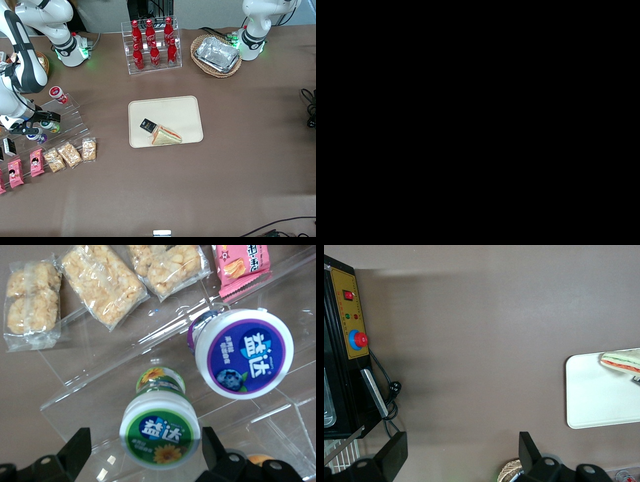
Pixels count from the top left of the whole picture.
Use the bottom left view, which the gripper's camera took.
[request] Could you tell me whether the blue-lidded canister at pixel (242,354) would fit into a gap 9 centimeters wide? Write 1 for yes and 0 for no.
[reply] 1
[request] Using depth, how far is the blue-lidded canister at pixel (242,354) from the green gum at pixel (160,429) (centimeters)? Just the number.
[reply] 6.9
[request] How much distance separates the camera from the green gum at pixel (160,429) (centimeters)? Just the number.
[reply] 12.4
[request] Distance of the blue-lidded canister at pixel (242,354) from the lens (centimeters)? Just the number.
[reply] 10.9
